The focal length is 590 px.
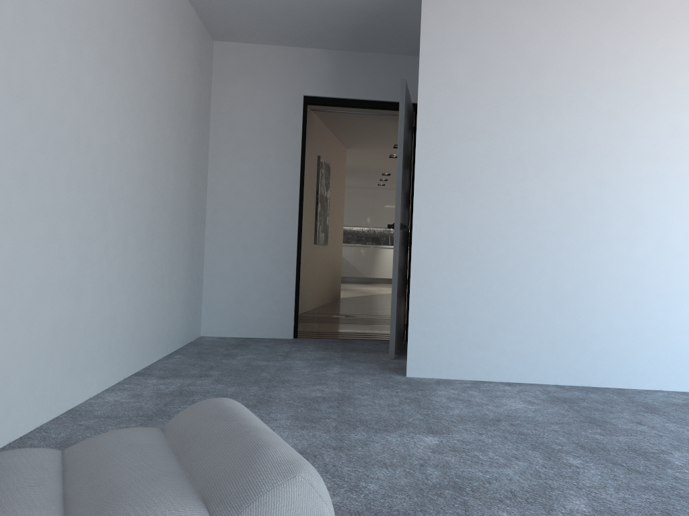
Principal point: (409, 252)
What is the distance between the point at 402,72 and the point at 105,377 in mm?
3418

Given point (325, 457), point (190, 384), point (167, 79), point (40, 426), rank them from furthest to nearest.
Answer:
point (167, 79) → point (190, 384) → point (40, 426) → point (325, 457)

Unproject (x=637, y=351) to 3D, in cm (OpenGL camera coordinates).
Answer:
(138, -60, -359)

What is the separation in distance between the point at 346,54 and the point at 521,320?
113 inches

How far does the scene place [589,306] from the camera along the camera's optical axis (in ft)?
11.8

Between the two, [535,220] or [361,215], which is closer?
[535,220]

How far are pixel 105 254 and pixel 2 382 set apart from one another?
961 millimetres

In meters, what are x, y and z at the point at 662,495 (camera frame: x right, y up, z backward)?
(0.83, -0.80, -1.93)

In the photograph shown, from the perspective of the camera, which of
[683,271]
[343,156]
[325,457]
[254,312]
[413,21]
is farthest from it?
[343,156]

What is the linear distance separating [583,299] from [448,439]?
156 cm

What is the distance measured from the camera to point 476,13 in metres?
3.66

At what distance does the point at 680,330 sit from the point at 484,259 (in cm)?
126

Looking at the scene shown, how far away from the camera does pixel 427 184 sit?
3.67 meters

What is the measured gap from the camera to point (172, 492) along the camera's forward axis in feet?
3.12

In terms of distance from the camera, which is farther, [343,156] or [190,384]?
[343,156]

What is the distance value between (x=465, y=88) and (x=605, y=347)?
1.81m

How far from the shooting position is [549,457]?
2258mm

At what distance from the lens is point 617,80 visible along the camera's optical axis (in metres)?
3.61

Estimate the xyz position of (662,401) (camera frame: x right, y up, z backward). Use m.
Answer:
(1.40, -0.83, -3.29)

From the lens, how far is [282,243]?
5053 millimetres

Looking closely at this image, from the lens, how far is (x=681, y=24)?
3593 millimetres

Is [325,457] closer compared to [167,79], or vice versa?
[325,457]

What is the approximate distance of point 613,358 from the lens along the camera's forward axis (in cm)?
360
